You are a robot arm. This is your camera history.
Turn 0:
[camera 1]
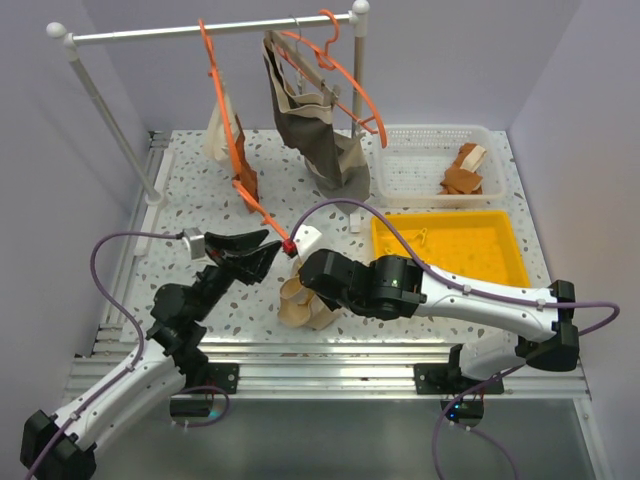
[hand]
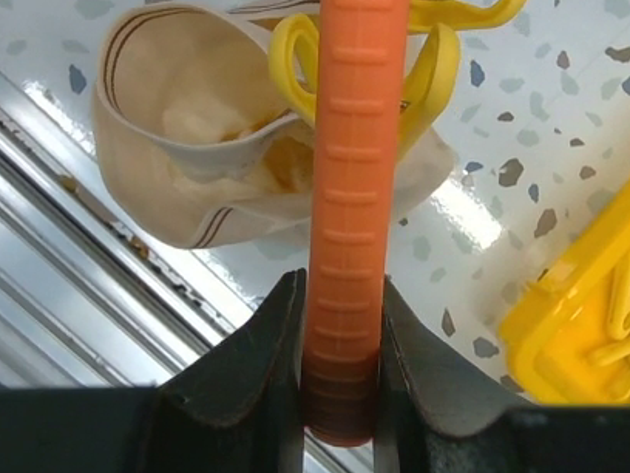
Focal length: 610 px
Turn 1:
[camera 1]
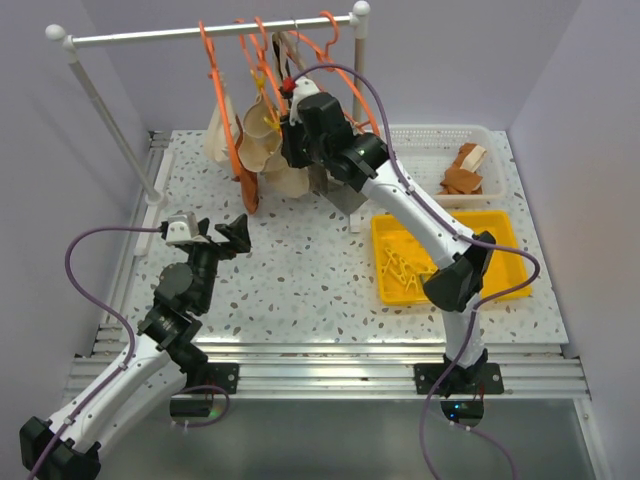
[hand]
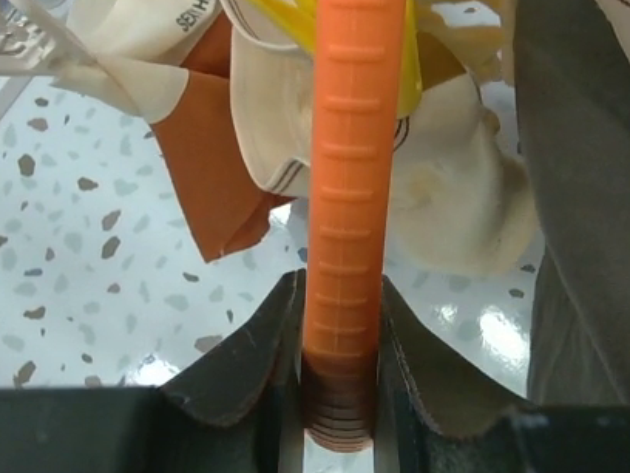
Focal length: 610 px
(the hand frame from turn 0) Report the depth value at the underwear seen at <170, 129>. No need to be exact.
approximately 0.19 m
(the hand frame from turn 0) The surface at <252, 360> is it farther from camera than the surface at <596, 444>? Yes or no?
yes
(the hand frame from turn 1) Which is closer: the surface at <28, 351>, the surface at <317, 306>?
the surface at <317, 306>
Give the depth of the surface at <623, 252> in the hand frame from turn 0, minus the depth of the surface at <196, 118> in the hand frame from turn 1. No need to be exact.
0.05 m
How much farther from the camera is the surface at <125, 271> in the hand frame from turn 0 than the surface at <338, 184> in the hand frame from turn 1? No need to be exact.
0.26 m
